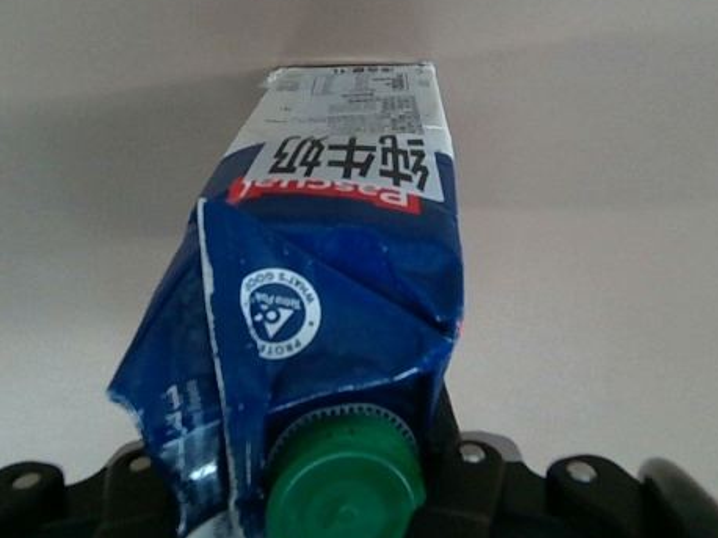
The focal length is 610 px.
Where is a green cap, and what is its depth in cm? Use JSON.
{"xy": [344, 482], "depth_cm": 10.1}
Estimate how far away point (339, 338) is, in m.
0.10
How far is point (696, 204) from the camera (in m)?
0.32
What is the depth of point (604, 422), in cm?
41.3
